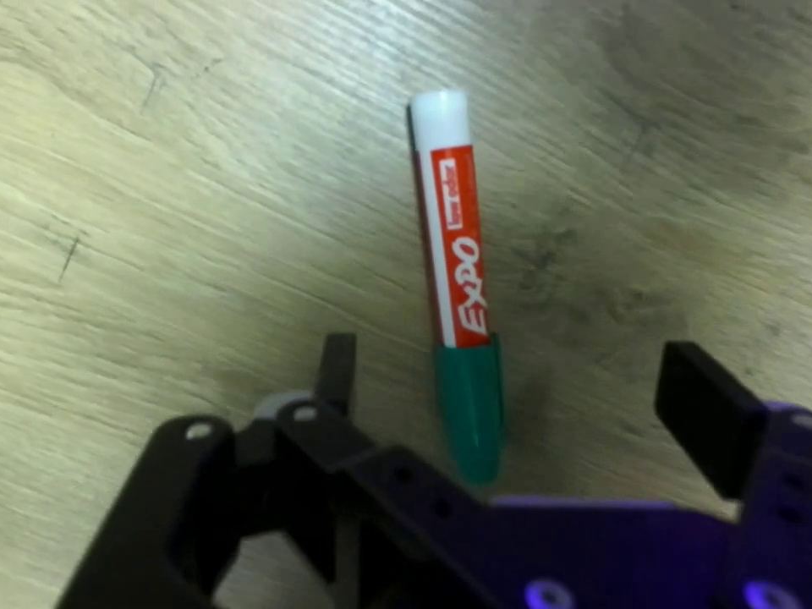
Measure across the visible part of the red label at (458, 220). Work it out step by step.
True size: about 6.5 cm
Edges: (450, 148), (474, 345)
Size in the image = sqrt((474 - 450)^2 + (345 - 148)^2) = 198 px
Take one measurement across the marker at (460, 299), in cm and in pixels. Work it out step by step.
True size: about 13.4 cm
Edges: (440, 91), (479, 483)
Size in the image = sqrt((479 - 440)^2 + (483 - 91)^2) = 394 px
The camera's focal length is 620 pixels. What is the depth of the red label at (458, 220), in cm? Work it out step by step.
Depth = focal length * true size / size in the image = 620 * 6.5 / 198 = 20.4 cm
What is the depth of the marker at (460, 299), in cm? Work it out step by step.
Depth = focal length * true size / size in the image = 620 * 13.4 / 394 = 21.1 cm
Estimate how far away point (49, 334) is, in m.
0.214
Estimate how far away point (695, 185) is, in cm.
21.2
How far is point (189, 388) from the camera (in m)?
0.220
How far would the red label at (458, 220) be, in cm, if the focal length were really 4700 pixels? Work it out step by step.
Depth = focal length * true size / size in the image = 4700 * 6.5 / 198 = 154.3 cm
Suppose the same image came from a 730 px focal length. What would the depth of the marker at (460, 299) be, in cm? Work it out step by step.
Depth = focal length * true size / size in the image = 730 * 13.4 / 394 = 24.8 cm
